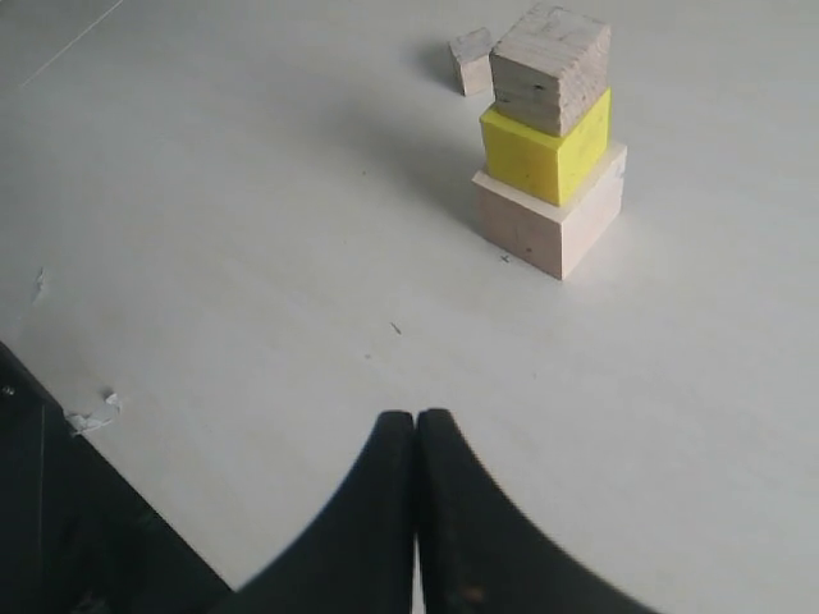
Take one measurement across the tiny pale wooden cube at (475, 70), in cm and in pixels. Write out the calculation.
Physical size ~ 5.4 cm
Edge pixels: (468, 33), (480, 91)
Size in pixels = sqrt((480 - 468)**2 + (91 - 33)**2) = 59 px
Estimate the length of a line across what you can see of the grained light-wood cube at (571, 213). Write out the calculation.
Physical size ~ 10.8 cm
Edge pixels: (484, 233), (620, 203)
Size in pixels = sqrt((620 - 484)**2 + (233 - 203)**2) = 139 px
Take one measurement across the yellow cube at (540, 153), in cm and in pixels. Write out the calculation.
Physical size ~ 8.3 cm
Edge pixels: (488, 162), (607, 143)
Size in pixels = sqrt((607 - 488)**2 + (162 - 143)**2) = 121 px
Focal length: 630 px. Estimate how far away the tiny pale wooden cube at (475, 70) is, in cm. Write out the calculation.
Distance = focal length * physical size / size in pixels = 630 * 5.4 / 59 = 57.7 cm
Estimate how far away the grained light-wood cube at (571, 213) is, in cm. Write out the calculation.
Distance = focal length * physical size / size in pixels = 630 * 10.8 / 139 = 48.9 cm
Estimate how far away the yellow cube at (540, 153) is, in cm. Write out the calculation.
Distance = focal length * physical size / size in pixels = 630 * 8.3 / 121 = 43.2 cm
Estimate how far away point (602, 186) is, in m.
0.454
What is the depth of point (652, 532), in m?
0.396
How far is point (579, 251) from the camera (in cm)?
48.7
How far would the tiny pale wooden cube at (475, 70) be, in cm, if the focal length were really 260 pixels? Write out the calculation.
Distance = focal length * physical size / size in pixels = 260 * 5.4 / 59 = 23.8 cm
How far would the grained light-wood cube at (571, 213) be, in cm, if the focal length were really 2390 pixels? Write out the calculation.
Distance = focal length * physical size / size in pixels = 2390 * 10.8 / 139 = 185.7 cm
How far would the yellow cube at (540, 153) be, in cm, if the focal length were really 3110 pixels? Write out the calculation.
Distance = focal length * physical size / size in pixels = 3110 * 8.3 / 121 = 213.3 cm
